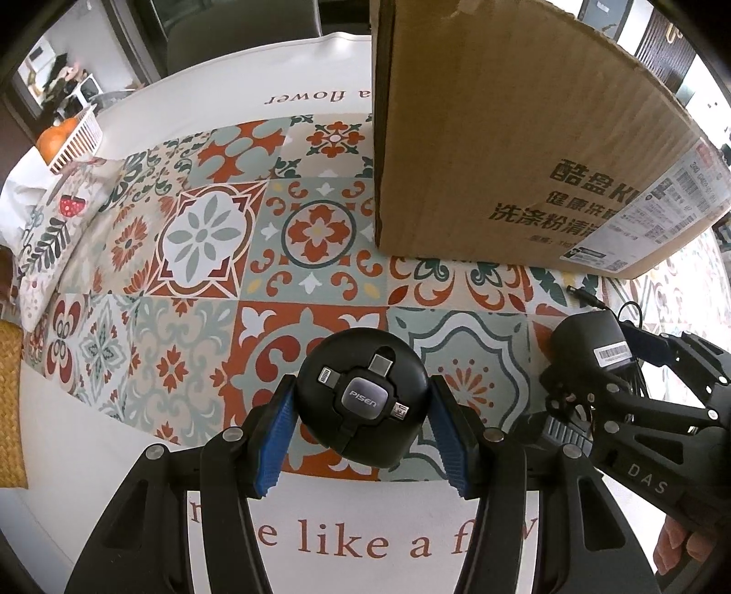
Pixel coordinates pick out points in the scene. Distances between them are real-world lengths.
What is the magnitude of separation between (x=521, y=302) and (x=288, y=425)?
0.508ft

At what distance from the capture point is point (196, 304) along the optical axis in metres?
0.167

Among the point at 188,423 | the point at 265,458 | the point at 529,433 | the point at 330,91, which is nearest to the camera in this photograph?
the point at 265,458

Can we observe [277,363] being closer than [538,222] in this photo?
No

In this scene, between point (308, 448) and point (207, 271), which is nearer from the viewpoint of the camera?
point (308, 448)

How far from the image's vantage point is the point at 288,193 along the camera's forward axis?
0.627 feet

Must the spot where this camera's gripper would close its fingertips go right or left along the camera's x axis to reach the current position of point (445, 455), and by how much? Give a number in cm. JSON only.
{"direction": "right", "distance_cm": 2.9}

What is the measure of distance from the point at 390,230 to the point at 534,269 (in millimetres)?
111

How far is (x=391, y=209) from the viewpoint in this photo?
4.89 inches

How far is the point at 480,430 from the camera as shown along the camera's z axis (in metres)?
0.079

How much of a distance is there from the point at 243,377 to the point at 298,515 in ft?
0.293

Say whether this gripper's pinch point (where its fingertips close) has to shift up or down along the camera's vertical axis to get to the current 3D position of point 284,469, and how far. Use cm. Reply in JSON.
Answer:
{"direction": "down", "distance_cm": 5.6}

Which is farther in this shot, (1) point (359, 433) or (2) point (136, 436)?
(2) point (136, 436)

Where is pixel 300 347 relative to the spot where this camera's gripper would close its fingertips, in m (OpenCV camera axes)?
(-0.035, -0.014, 0.028)

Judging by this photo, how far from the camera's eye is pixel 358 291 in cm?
16.7

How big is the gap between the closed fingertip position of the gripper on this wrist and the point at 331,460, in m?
0.052

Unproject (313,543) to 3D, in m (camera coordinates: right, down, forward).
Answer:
(-0.029, 0.139, 0.123)

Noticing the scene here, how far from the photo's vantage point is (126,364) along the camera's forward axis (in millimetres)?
155

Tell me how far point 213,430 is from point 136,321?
107mm

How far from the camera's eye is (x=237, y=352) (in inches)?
6.20

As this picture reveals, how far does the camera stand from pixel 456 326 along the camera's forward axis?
160 millimetres

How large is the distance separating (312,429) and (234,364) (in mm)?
80

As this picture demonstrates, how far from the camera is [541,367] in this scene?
0.494 ft

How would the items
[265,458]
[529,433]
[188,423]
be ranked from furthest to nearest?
[188,423]
[529,433]
[265,458]

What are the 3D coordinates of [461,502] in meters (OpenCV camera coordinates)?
(0.058, 0.112, 0.129)

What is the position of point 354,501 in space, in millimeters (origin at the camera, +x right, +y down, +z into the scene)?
(-5, 108, 132)

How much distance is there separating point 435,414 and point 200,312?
0.156 metres
